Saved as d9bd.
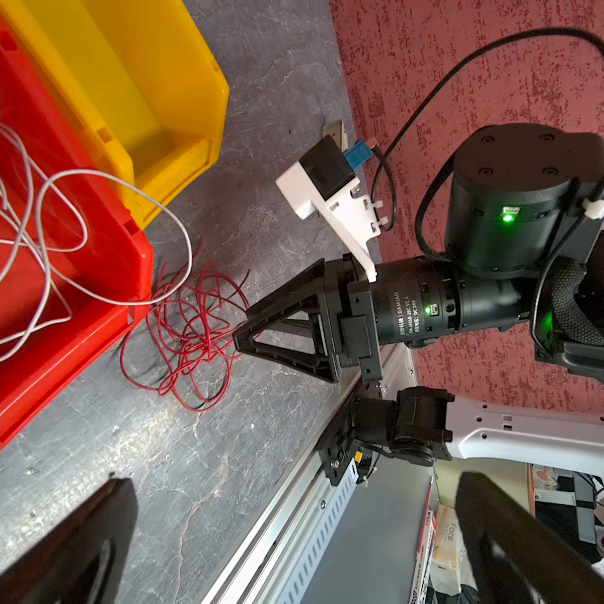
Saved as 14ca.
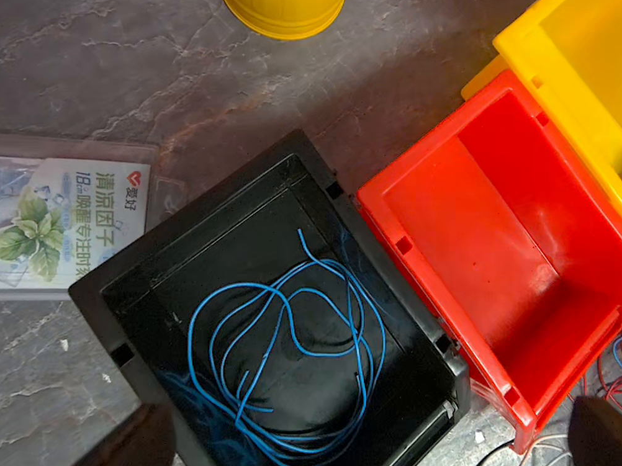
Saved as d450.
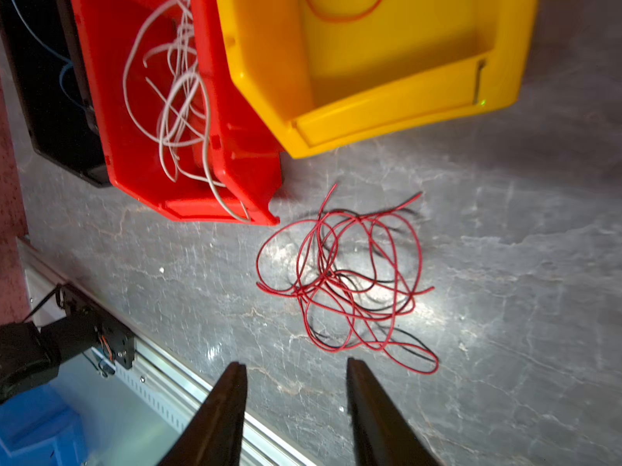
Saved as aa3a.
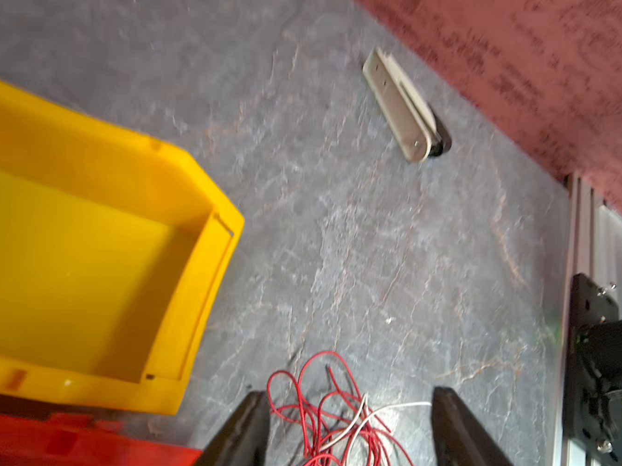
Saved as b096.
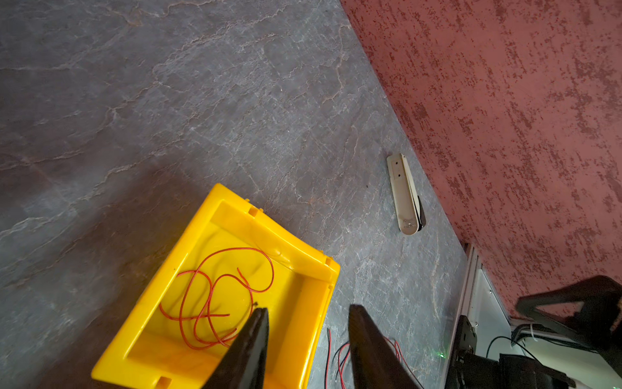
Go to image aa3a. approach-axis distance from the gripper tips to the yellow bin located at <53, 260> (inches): 4
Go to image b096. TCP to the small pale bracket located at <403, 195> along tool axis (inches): 13
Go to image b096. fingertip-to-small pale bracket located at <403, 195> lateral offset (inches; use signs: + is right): 8
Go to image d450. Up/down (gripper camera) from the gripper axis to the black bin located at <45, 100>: up
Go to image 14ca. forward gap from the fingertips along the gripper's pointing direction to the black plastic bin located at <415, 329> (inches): 4
